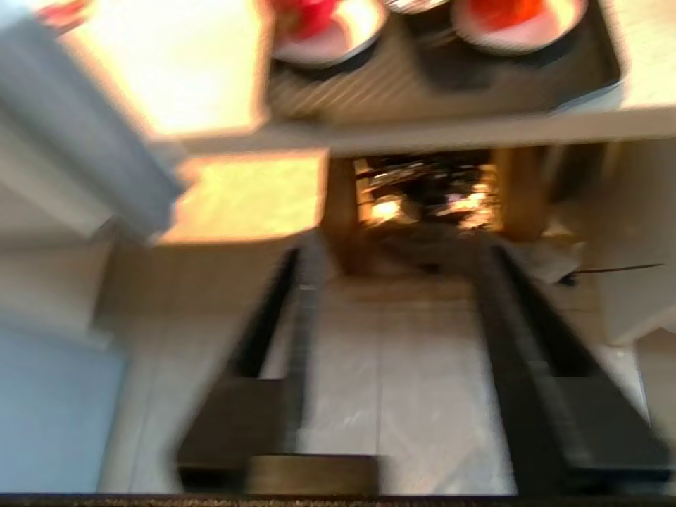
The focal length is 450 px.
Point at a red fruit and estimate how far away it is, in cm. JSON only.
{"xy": [303, 23], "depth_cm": 43.2}
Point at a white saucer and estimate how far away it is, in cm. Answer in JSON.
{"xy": [525, 37], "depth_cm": 41.5}
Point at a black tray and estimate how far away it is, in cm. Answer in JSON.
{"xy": [428, 79], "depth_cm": 42.2}
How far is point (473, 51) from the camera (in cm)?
42.8
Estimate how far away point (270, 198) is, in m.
1.34
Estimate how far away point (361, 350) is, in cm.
112.2
